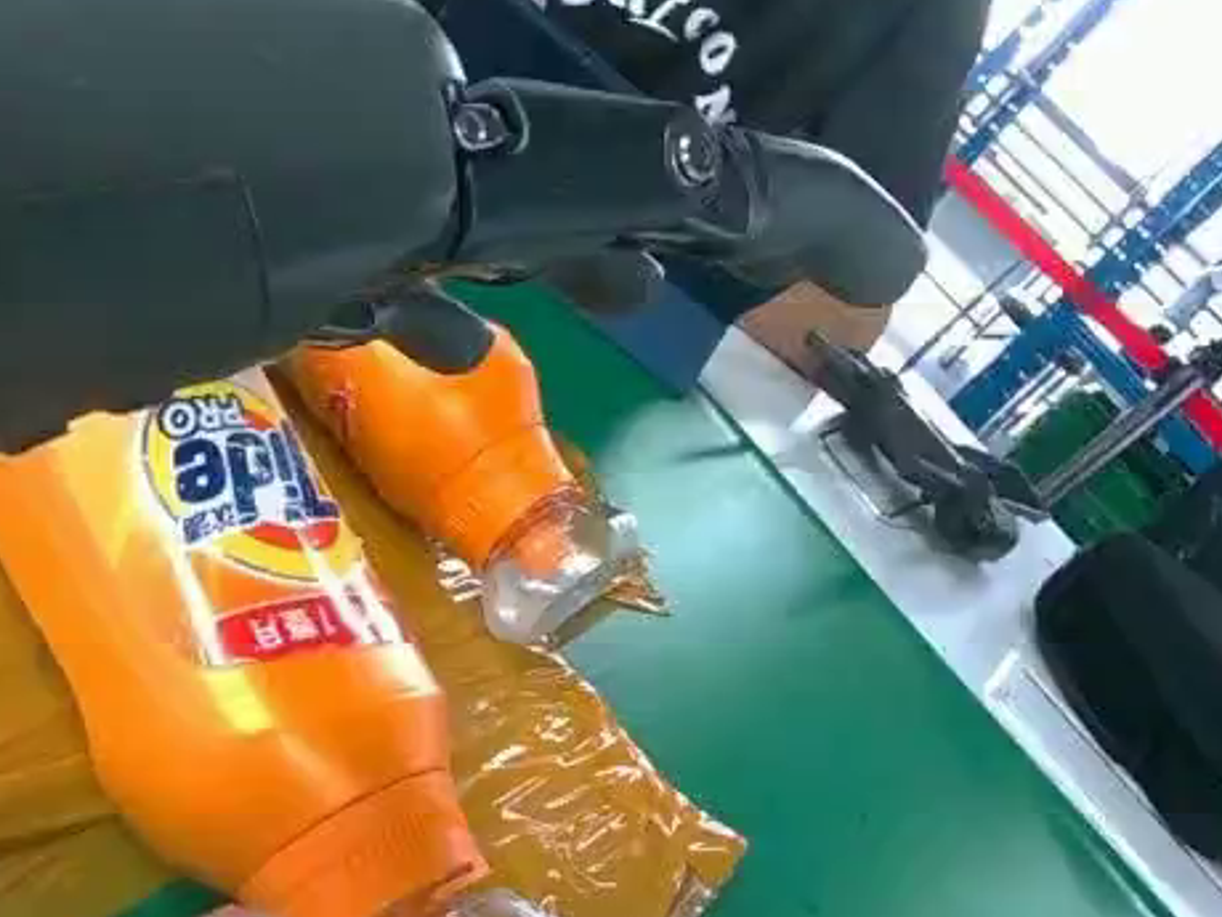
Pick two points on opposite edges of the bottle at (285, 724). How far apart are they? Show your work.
Real size: about 7.1 cm
Edge pixels: (122, 812), (417, 654)
Apparent size = sqrt((417 - 122)^2 + (812 - 654)^2) = 335 px
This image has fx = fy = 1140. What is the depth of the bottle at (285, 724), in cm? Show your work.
Depth = focal length * real size / apparent size = 1140 * 7.1 / 335 = 24.2 cm
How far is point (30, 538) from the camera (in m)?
0.25
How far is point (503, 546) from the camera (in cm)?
38.3
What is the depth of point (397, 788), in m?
0.25
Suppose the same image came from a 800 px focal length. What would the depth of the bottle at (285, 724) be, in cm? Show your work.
Depth = focal length * real size / apparent size = 800 * 7.1 / 335 = 17.0 cm
